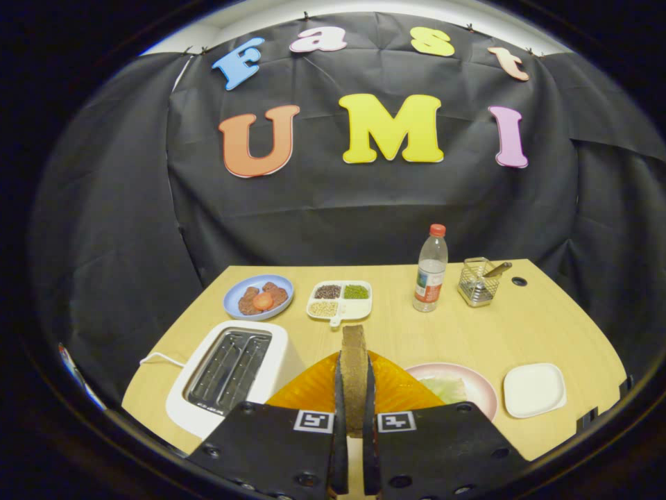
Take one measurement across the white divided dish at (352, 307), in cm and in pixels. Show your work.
True size ≈ 16.3 cm
Edges: (306, 304), (371, 304)
Size in the image = 371 - 306 = 65 px
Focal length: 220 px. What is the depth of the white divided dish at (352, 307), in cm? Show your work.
Distance from the camera = focal length · true size / size in the image = 220 · 16.3 / 65 = 55.2 cm
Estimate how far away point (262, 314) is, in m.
0.468
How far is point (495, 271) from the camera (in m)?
0.442
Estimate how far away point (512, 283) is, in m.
0.601
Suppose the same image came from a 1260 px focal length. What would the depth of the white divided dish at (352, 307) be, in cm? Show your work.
Distance from the camera = focal length · true size / size in the image = 1260 · 16.3 / 65 = 316.0 cm
